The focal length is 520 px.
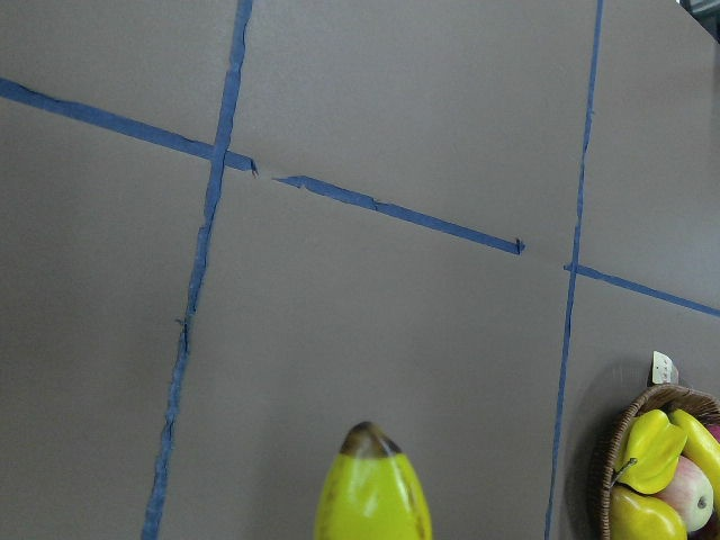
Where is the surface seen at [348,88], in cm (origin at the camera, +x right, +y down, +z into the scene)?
(-0.9, -14.1, 39.8)

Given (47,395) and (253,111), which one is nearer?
(47,395)

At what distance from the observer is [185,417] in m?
0.33

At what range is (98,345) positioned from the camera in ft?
0.98

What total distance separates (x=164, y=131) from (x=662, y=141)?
0.62m

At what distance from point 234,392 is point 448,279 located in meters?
0.21

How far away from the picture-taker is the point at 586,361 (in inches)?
22.49

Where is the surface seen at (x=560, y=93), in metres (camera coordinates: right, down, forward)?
(0.211, -0.189, 0.550)

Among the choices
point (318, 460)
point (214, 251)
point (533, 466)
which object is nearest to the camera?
point (214, 251)

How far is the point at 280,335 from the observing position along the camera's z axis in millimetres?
365

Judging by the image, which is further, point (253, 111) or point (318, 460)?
point (318, 460)

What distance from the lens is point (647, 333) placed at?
0.65 metres

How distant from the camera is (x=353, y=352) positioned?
399 mm

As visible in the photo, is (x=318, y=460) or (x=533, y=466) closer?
(x=318, y=460)

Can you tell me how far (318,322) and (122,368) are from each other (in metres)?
0.13

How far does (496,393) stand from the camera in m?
0.49

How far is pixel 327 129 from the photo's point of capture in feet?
1.27

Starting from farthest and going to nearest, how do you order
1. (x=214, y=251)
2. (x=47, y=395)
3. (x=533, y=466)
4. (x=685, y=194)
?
(x=685, y=194) → (x=533, y=466) → (x=214, y=251) → (x=47, y=395)

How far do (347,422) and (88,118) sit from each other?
0.872ft

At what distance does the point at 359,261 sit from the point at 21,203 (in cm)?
22.0

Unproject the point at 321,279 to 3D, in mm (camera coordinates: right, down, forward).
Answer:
(-29, 5, 383)

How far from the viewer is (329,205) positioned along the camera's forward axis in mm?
387

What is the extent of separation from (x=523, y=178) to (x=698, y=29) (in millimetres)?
464
